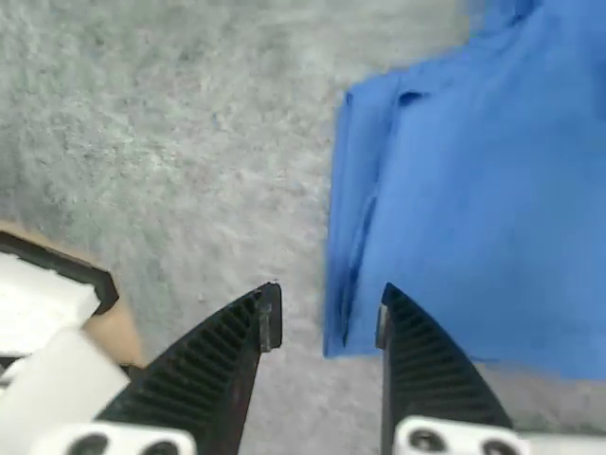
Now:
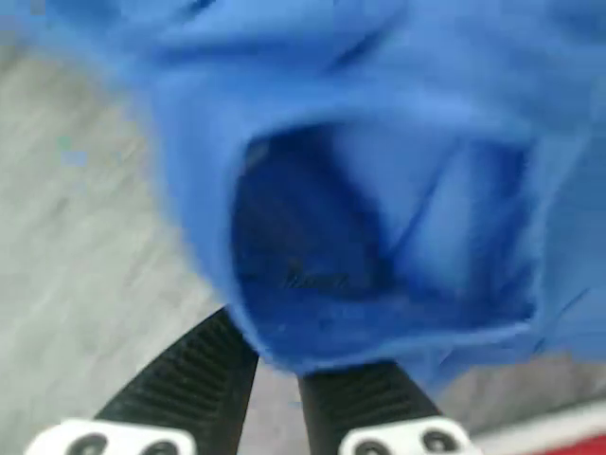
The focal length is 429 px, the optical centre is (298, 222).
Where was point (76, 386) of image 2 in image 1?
[278, 241]
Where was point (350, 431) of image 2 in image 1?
on the gripper
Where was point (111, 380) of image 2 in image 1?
[313, 249]
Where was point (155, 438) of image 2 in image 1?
on the gripper
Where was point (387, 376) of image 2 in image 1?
on the gripper
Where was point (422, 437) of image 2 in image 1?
on the gripper
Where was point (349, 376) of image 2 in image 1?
on the gripper
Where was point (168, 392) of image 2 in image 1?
on the gripper
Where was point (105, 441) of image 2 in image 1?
on the gripper
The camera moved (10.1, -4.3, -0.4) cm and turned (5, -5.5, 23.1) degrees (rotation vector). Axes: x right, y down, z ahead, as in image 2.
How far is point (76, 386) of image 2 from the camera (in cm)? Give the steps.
Same point in image 1: (278, 241)
Lens distortion: small
Without the rotation = (278, 241) rotated by (-5, 5.5, -23.1) degrees = (335, 276)
Disparity in x = 335 - 76 = 259 px
Pixels from centre = 335 - 298 = 37 px
Depth = (focal length * move right - pixels from centre * move ahead) / disparity = (429 * 10.1 - 37 * (-0.4)) / 259 = (4332.9 - (-14.8)) / 259 = 4347.7 / 259 = 16.8 cm
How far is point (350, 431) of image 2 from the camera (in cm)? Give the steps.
Same point in image 1: it moves with the camera, so can't triangulate
Depth ≈ 7.8 cm
